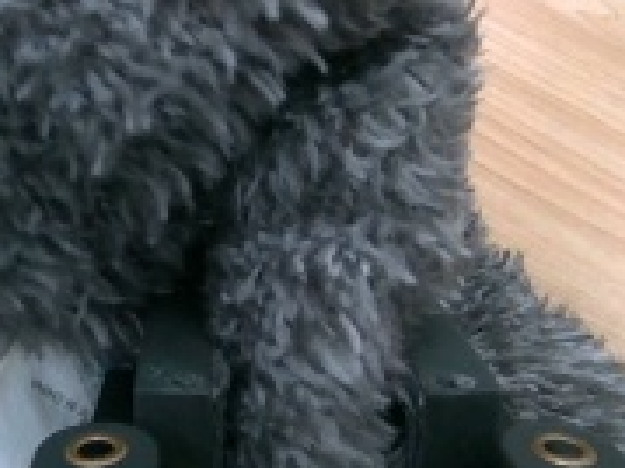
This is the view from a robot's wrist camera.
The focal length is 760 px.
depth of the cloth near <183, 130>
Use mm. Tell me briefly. I'd estimate 81 mm.
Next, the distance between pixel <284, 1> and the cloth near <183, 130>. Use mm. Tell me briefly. I get 17 mm.
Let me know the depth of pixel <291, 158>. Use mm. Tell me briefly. That's 84 mm.
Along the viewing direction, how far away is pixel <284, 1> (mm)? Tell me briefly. Approximately 80 mm.
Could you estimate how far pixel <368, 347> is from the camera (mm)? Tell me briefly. Roughly 79 mm from the viewpoint.
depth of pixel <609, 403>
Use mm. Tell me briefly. Depth: 101 mm.
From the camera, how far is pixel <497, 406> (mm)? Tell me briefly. About 77 mm from the camera.
